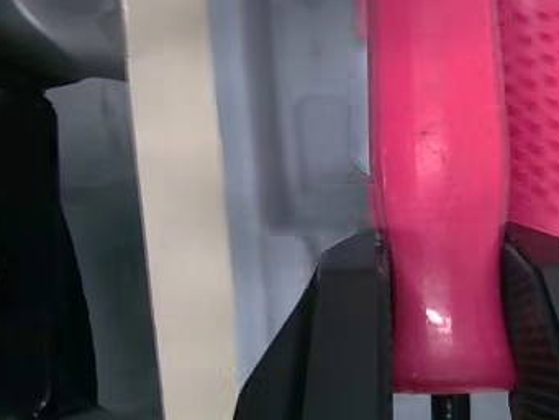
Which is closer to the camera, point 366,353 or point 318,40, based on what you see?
point 366,353

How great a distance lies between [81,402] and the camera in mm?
308

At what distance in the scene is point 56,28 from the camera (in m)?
0.267

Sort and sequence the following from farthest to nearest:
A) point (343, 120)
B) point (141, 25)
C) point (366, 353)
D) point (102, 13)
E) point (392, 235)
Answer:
1. point (102, 13)
2. point (141, 25)
3. point (343, 120)
4. point (392, 235)
5. point (366, 353)

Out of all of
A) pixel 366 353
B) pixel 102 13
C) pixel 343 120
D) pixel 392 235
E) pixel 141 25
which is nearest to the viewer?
pixel 366 353

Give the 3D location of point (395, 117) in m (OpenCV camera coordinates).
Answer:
(0.016, -0.013, 0.089)

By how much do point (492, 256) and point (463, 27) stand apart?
3.3 cm

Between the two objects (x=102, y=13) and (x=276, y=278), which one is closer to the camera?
(x=276, y=278)

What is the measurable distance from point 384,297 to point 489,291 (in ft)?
0.062

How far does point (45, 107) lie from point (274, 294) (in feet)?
0.565

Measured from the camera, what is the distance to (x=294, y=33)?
6.16 inches

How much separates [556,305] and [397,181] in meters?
0.029

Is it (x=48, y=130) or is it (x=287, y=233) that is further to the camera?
(x=48, y=130)

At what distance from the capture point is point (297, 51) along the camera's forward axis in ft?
0.513

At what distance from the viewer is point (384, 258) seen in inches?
3.31

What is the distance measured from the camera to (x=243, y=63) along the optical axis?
15.3 centimetres

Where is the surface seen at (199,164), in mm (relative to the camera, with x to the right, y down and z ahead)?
(-20, -12, 171)

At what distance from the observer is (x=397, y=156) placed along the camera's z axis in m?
0.089

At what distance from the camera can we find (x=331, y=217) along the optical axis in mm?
154

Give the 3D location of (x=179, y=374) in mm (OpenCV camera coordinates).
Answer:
(-25, 43, 175)

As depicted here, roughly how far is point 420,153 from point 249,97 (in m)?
0.074

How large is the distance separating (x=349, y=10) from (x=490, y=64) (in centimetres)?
6.9

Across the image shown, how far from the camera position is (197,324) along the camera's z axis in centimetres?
17.3
